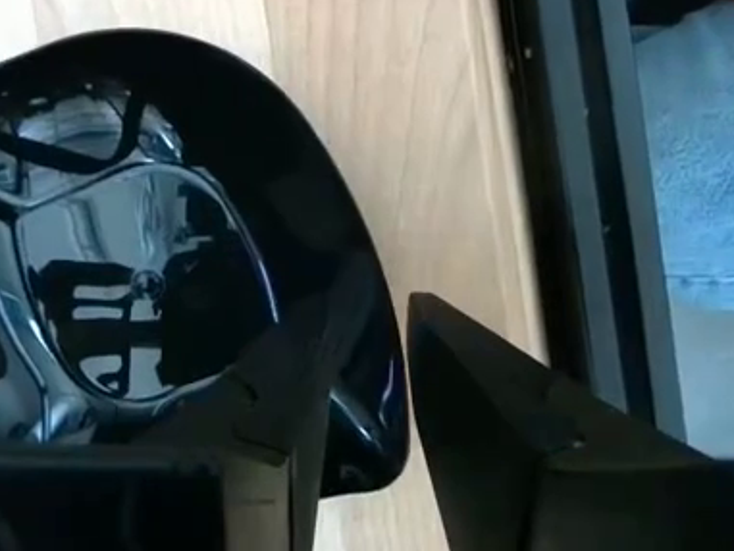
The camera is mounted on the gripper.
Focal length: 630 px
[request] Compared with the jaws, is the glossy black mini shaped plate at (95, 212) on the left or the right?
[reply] left
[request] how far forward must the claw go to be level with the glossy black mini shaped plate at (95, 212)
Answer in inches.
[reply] 0.3 in
